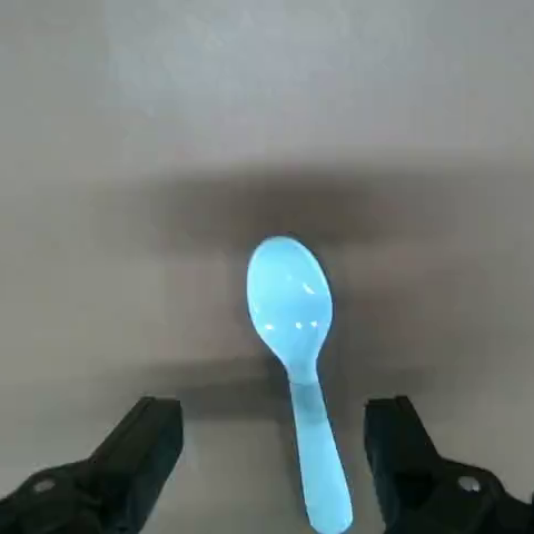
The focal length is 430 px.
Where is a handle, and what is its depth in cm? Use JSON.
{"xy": [326, 494], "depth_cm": 19.7}
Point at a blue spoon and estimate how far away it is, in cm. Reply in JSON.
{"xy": [289, 295], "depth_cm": 16.1}
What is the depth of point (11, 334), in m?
0.179
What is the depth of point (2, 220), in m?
0.163
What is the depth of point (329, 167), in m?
0.155
